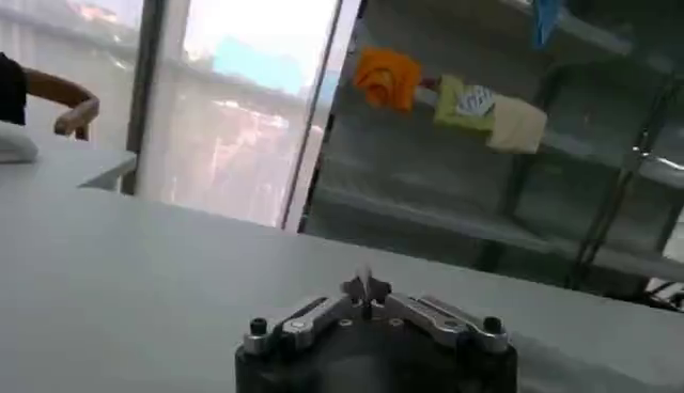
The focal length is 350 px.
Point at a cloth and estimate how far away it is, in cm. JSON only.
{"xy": [388, 73], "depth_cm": 98.5}
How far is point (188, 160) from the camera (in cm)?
158.1
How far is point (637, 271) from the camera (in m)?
1.38
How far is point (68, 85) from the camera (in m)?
1.29
